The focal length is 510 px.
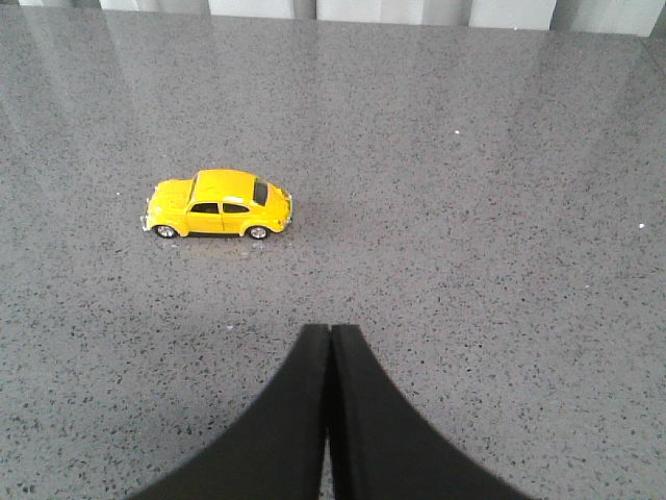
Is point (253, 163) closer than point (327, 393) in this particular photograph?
No

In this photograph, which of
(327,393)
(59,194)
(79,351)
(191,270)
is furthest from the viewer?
(59,194)

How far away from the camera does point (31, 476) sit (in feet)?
0.905

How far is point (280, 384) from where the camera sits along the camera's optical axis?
0.281 ft

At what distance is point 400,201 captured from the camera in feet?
1.383

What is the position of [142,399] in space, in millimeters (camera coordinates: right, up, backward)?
(-111, -96, -306)

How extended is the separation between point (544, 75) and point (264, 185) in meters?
0.352

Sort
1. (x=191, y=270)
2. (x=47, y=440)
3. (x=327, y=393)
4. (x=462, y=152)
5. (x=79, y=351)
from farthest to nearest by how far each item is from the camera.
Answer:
(x=462, y=152)
(x=191, y=270)
(x=79, y=351)
(x=47, y=440)
(x=327, y=393)

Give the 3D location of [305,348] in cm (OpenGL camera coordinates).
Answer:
(-0.5, -2.1, -9.9)

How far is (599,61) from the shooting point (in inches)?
22.67

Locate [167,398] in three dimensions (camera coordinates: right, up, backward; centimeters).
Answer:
(-9.7, -9.5, -30.6)

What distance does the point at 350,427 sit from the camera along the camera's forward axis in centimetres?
7.5

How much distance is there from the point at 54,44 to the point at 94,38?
0.042 m

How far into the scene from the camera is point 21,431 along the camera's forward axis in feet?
0.956

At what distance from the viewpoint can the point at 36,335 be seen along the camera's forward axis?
331mm

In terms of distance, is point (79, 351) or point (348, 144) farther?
point (348, 144)

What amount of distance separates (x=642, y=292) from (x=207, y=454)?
38.5 centimetres

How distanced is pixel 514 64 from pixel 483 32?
0.233 feet

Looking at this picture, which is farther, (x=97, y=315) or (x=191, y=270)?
(x=191, y=270)

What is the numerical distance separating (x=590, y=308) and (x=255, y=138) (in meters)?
0.308

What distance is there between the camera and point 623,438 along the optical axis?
0.299 meters

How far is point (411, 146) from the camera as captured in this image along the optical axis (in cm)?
46.9

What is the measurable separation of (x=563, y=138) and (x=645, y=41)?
24.5 cm
